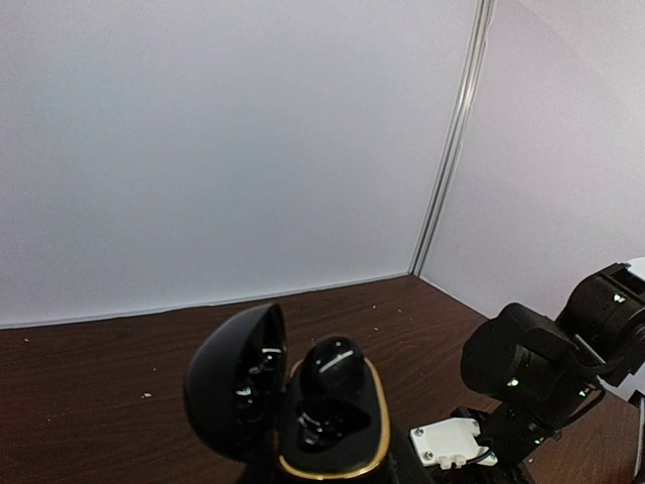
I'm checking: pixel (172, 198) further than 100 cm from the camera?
no
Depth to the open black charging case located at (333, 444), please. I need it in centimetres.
6.1 cm
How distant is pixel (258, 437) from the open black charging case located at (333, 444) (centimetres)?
1.6 cm
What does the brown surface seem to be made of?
It seems to be made of wood or a wood-look laminate.
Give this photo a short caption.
Open earbud case near a robot arm
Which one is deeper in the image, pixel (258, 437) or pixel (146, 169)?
pixel (146, 169)
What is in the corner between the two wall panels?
A silvery vertical strip
